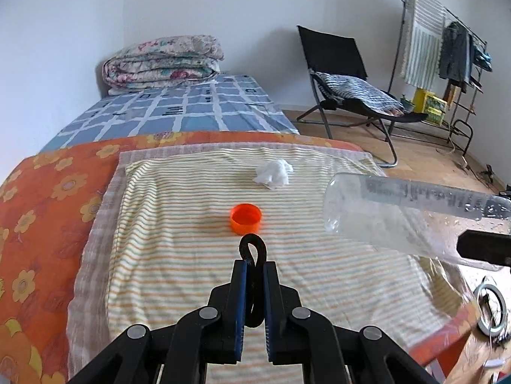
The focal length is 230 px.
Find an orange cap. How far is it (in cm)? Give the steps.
Position in the image: (247, 218)
Edge pixels: (229, 219), (262, 219)
Span in the image = 262 - 229 = 33 px
Real span: about 4.7 cm
Depth = focal length * real span / span in the image = 230 * 4.7 / 33 = 32.8 cm
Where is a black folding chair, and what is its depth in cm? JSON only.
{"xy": [334, 53], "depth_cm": 135.3}
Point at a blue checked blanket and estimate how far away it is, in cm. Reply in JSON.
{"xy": [185, 113], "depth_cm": 80.4}
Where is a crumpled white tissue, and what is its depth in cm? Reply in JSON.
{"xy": [274, 173], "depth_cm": 40.9}
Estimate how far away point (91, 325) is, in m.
0.197
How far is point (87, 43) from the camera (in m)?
0.761
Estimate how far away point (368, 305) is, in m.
0.259
